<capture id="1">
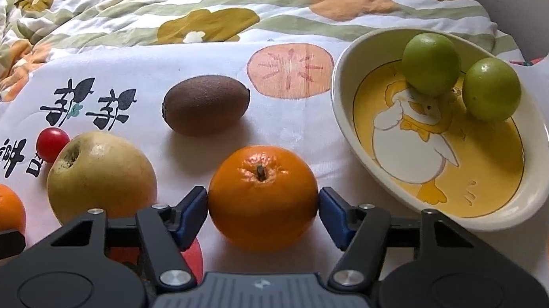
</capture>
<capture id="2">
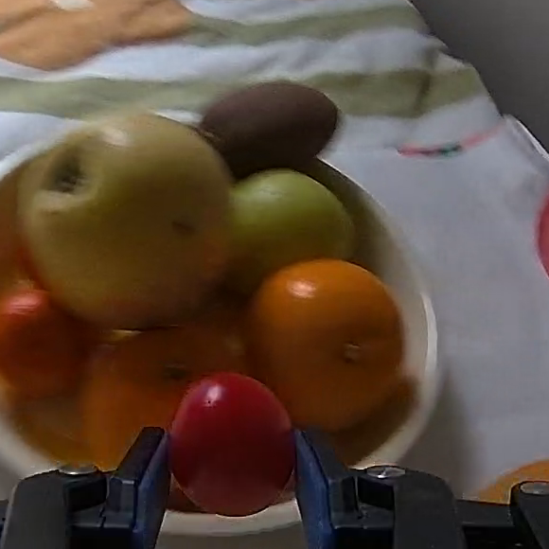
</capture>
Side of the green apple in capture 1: right.
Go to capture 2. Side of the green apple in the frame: left.
